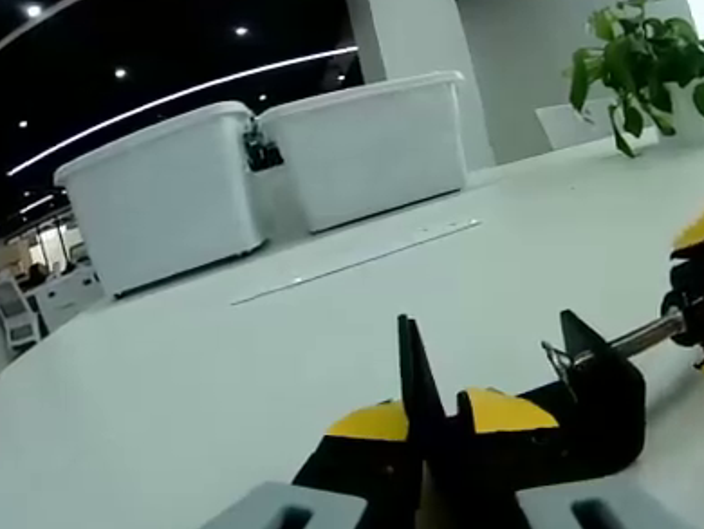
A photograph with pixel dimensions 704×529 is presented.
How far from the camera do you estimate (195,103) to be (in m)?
4.634

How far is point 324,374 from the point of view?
0.203 metres

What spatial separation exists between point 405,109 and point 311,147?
0.621 feet

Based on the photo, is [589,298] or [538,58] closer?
[589,298]

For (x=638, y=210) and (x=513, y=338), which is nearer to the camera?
(x=513, y=338)

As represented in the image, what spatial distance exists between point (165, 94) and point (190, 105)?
420 millimetres

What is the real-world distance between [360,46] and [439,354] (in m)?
3.344

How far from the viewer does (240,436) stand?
164 millimetres

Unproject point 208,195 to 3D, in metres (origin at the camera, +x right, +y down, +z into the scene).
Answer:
(-0.265, -0.114, 0.651)

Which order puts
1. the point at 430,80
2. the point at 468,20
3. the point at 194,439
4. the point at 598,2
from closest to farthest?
the point at 194,439 < the point at 430,80 < the point at 598,2 < the point at 468,20

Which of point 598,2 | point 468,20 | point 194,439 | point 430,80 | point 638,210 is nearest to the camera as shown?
point 194,439

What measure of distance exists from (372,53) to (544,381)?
3.049 meters

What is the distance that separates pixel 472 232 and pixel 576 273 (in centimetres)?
19.2

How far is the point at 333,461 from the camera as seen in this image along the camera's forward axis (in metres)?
0.072

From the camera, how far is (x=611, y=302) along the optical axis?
163mm

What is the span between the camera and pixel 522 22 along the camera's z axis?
8.570ft

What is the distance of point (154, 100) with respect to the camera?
14.133 feet

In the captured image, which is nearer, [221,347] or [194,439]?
[194,439]

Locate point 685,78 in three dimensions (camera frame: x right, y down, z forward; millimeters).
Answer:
(562, -313, 407)

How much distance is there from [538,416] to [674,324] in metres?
0.057

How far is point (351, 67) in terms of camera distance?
4.958m

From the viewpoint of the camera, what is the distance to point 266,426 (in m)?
0.167

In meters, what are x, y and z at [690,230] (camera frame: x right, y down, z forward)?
(0.107, -0.007, 0.086)
